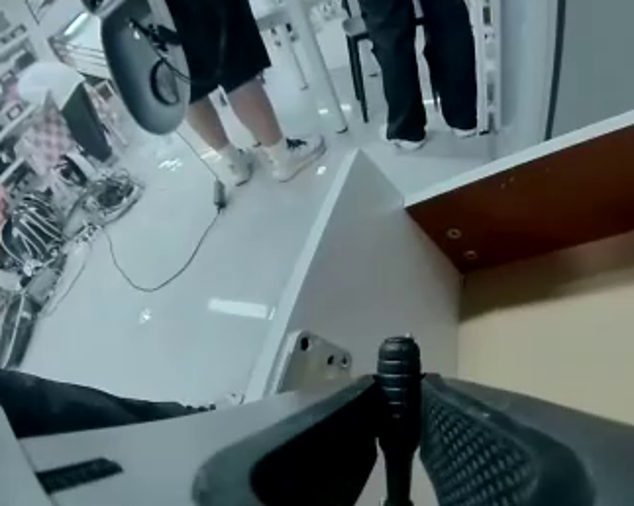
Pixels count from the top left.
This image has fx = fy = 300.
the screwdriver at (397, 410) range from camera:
0.102m
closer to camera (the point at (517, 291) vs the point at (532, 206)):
The point at (532, 206)
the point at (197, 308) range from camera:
0.992m
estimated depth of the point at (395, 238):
0.198m
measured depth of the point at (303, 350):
0.126m
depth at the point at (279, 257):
0.979m
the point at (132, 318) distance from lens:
1.114m
